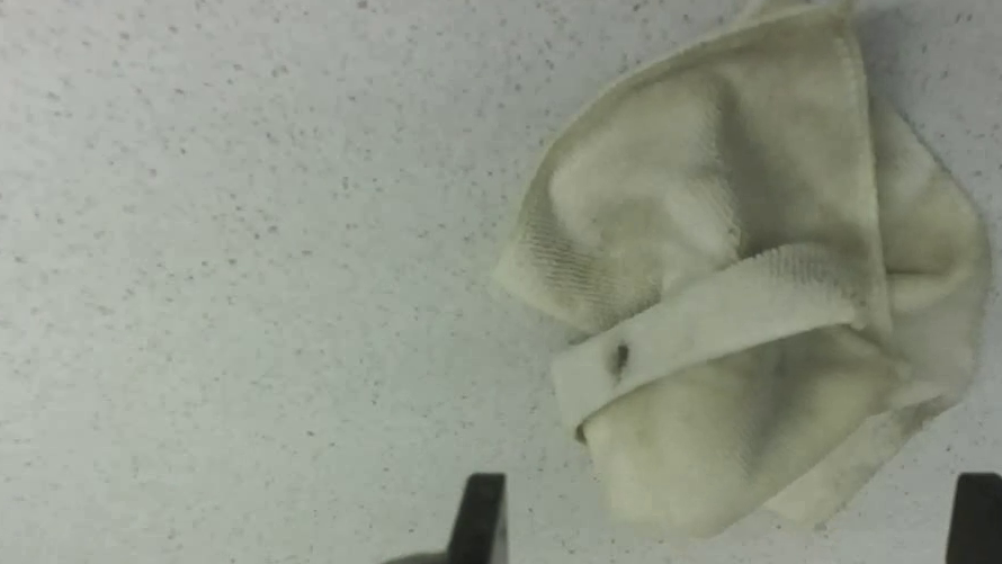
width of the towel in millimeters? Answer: approximately 157 mm
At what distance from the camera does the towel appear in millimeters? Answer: approximately 285 mm
